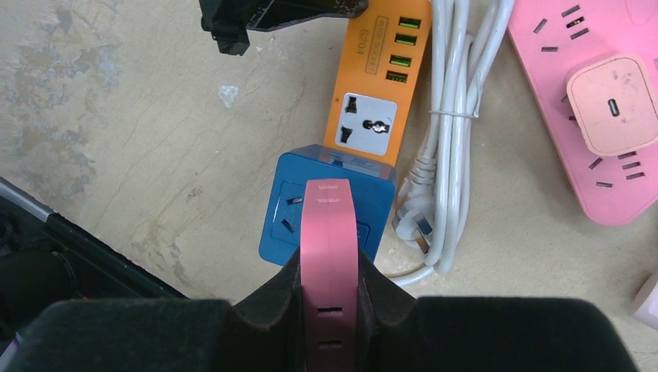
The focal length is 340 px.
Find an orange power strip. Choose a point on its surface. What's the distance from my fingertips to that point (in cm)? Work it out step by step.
Where the fingertips would meet: at (330, 250), depth ≈ 14.8 cm
Orange power strip: at (387, 36), depth ≈ 20.0 cm
Forward = object depth − fingertip depth = 20.0 − 14.8 = 5.2 cm
Right of the fingertips ≈ 3.3 cm
Down from the fingertips ≈ -11.8 cm
Total distance = √(forward² + right² + down²) = √(5.2² + 3.3² + (-11.8)²) = 13.3 cm
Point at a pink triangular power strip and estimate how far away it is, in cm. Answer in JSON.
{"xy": [613, 25], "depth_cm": 16.8}
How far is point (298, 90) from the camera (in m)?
0.247
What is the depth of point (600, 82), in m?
0.146
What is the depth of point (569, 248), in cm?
23.3
